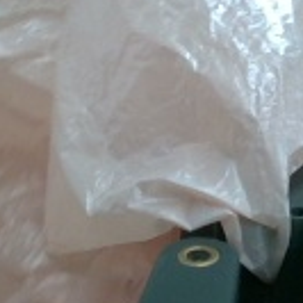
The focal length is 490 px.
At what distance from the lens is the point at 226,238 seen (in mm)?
90

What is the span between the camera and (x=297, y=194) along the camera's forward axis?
0.308ft

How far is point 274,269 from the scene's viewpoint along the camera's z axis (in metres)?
0.085

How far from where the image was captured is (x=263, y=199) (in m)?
0.090

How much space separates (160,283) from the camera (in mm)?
70

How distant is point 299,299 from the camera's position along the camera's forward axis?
0.083m
